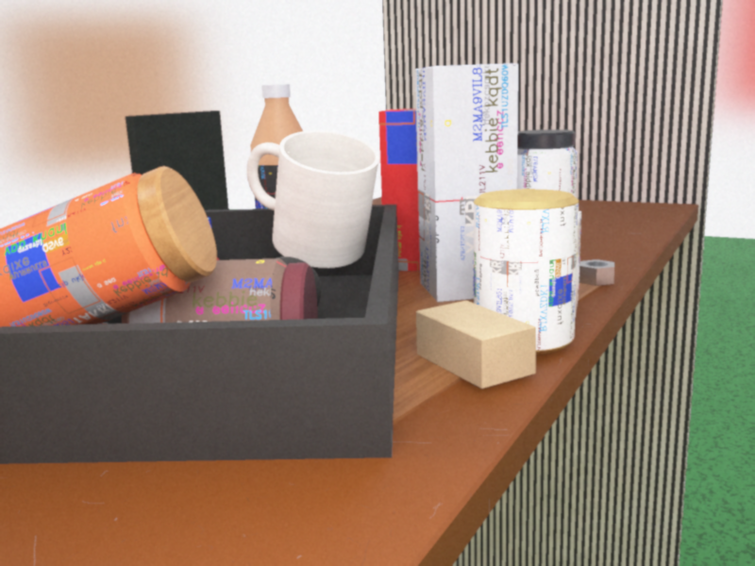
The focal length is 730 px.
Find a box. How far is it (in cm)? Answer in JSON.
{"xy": [477, 342], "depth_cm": 46.2}
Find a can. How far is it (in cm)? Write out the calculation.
Location: (528, 259)
Endpoints: (474, 271), (576, 271)
Size in the image = 576 - 474 = 102 px
Real size ≈ 7.1 cm
Distance = focal length × real size / size in the image = 730 × 7.1 / 102 = 50.8 cm
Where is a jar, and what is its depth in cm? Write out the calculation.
Location: (105, 252)
Endpoints: (74, 197), (120, 314)
Size in the image = √((120 - 74)² + (314 - 197)²) = 126 px
Real size ≈ 7.1 cm
Distance = focal length × real size / size in the image = 730 × 7.1 / 126 = 41.1 cm
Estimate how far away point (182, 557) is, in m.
0.313
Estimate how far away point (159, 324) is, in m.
0.386
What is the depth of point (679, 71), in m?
1.102
